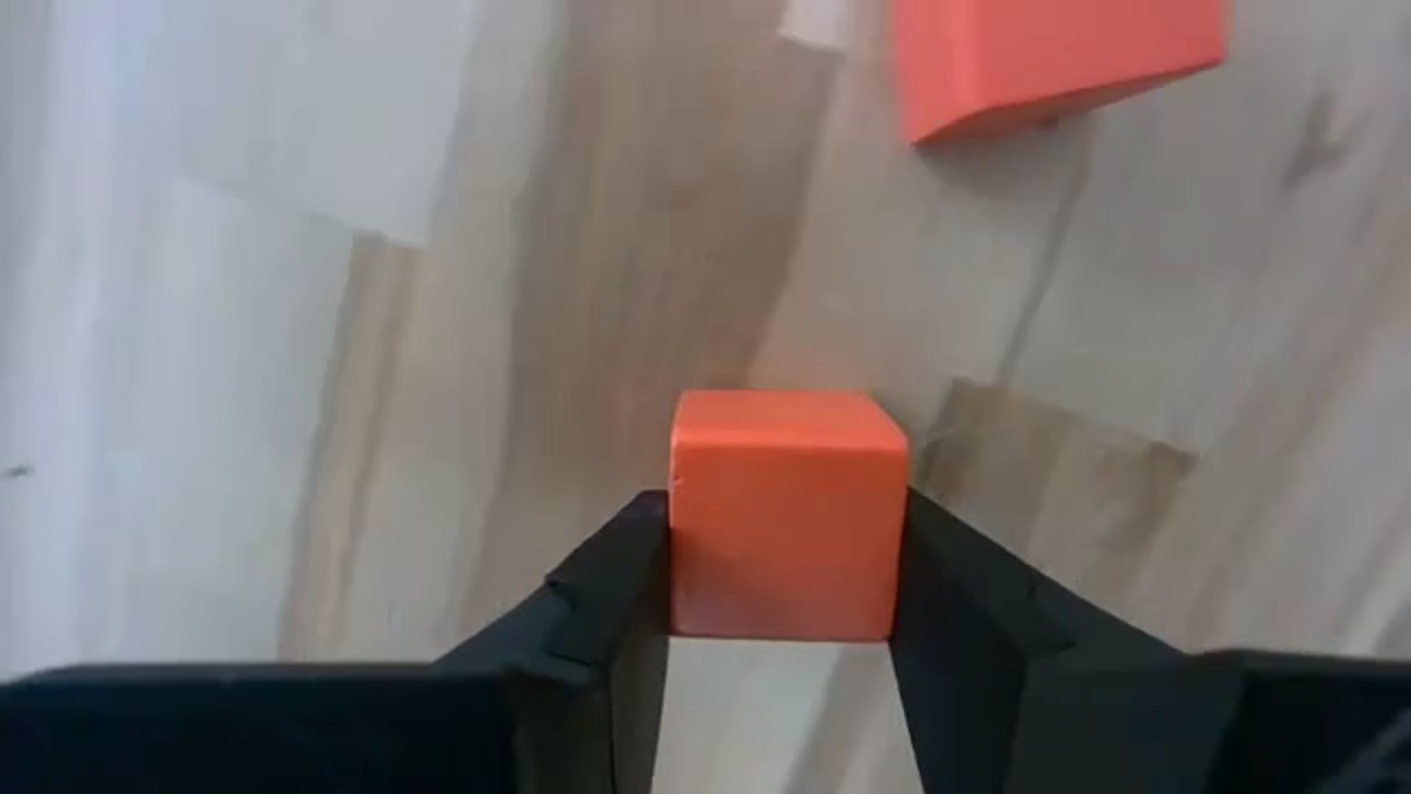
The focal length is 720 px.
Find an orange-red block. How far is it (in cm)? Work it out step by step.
Pixel: (785, 455)
Endpoints: (671, 516), (902, 516)
Apparent span = 902 - 671 = 231 px
Real span: about 3.0 cm
Depth = focal length * real span / apparent span = 720 * 3.0 / 231 = 9.4 cm
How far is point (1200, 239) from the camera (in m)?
0.11
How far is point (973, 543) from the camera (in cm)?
8.7
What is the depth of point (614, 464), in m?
0.12
